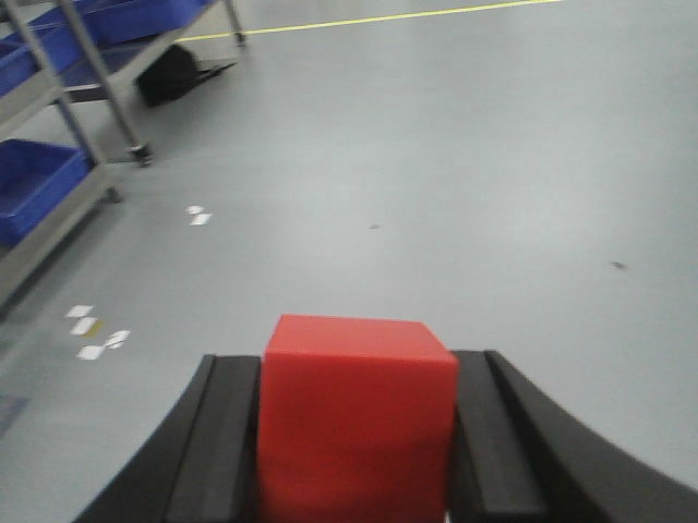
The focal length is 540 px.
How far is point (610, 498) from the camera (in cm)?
6.9
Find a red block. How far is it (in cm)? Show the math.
Position in the image: (357, 408)
Endpoints: (260, 417), (452, 428)
Span in pixels = √((452 − 260)² + (428 − 417)²) = 192 px
Real span ≈ 3.3 cm
Distance = focal length × real span ÷ span in pixels = 540 × 3.3 ÷ 192 = 9.3 cm
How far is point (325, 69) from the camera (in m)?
3.816
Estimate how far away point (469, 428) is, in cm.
9.4
